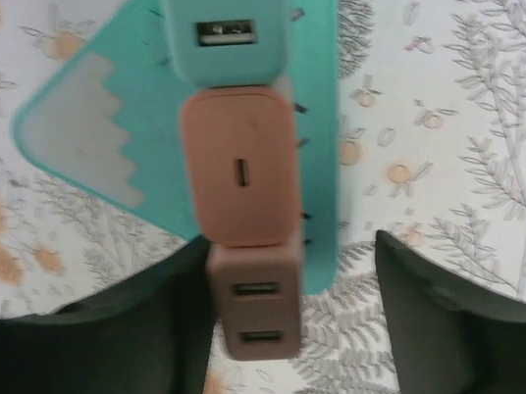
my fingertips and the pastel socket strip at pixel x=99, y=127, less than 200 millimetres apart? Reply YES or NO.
YES
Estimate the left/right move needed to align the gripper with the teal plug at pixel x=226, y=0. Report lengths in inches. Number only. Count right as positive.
-0.6
